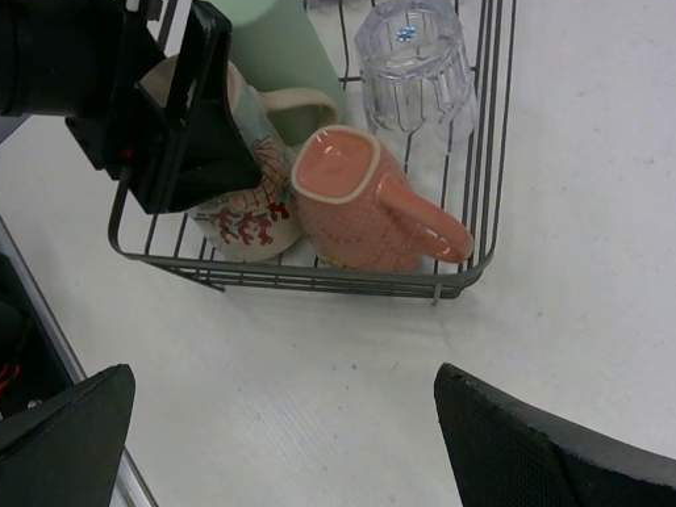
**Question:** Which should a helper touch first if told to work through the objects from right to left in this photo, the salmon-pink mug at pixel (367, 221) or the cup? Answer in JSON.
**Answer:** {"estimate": "the salmon-pink mug"}

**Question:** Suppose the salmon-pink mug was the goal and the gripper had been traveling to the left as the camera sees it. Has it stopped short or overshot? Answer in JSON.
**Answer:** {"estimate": "overshot"}

